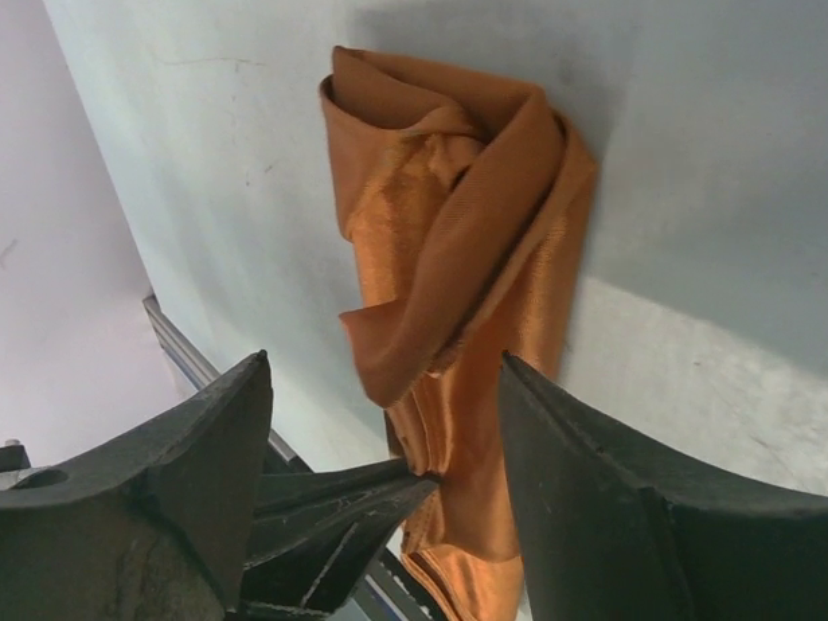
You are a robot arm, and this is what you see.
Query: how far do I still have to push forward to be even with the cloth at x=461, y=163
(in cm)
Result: approximately 3.8 centimetres
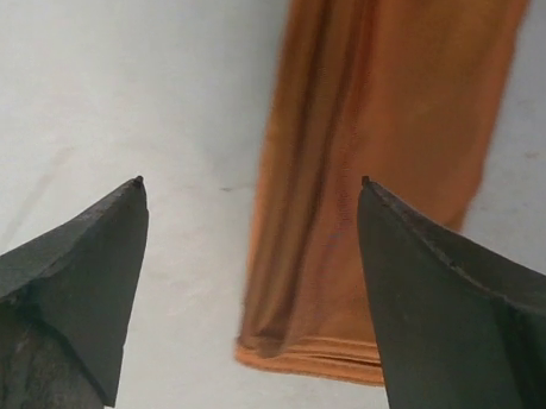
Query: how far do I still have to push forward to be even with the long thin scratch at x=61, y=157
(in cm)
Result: approximately 3.3 centimetres
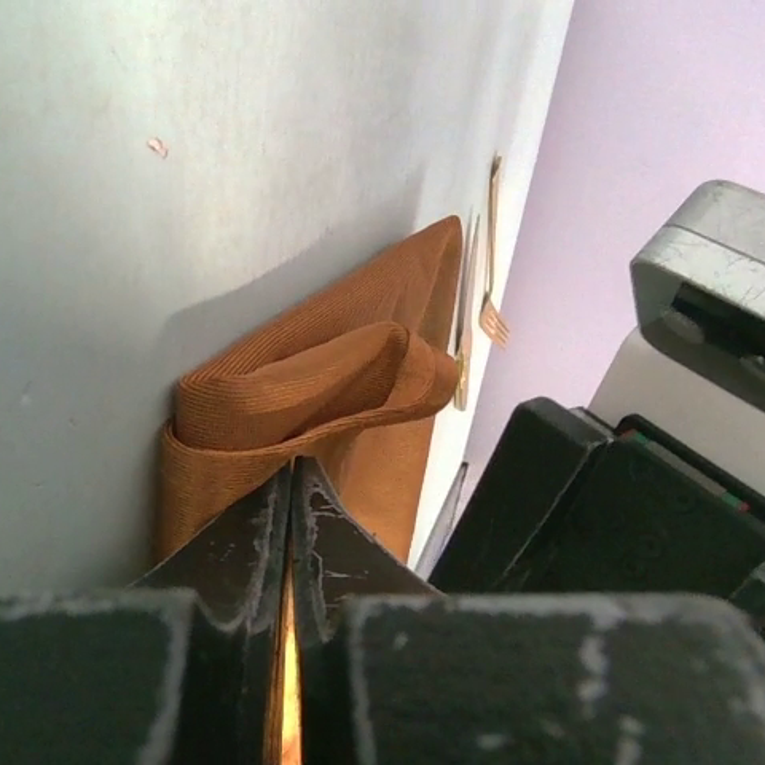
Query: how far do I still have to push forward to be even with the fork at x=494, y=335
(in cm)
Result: approximately 29.5 centimetres
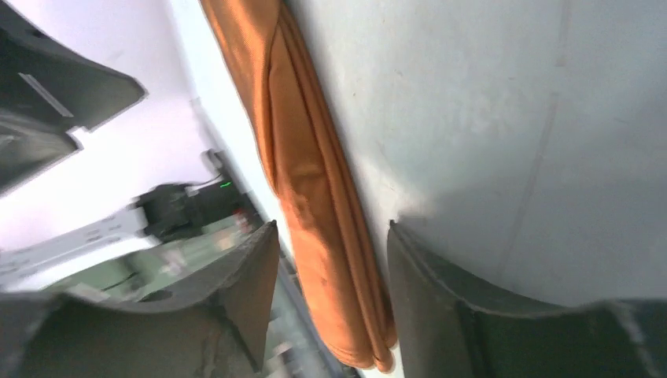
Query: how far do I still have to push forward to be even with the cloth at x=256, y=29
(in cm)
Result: approximately 6.8 centimetres
